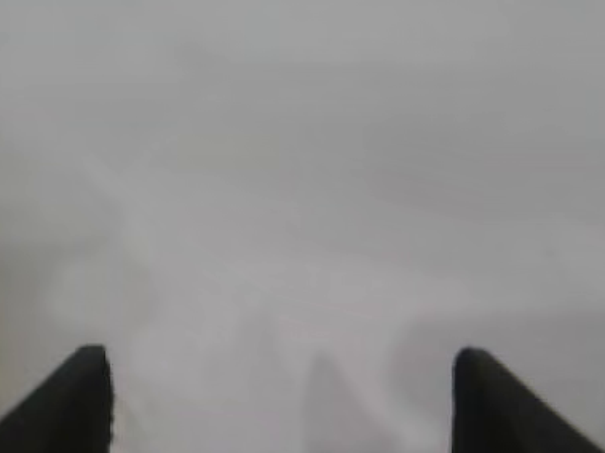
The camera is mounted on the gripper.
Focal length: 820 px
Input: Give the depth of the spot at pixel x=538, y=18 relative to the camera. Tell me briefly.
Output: Around 28.4 centimetres.
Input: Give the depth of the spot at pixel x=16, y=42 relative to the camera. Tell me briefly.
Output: Around 35.0 centimetres.
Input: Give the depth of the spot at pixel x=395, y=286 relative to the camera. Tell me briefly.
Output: Around 27.0 centimetres.
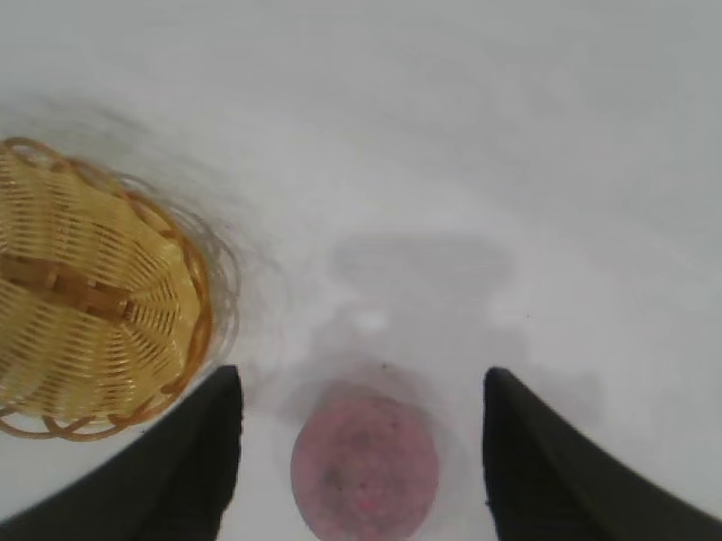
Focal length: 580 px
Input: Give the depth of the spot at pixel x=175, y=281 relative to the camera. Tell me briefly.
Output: Around 27.9 centimetres.
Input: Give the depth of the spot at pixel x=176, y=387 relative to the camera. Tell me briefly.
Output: Around 28.3 centimetres.
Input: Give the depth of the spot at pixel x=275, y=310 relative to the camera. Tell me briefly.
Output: Around 30.5 centimetres.
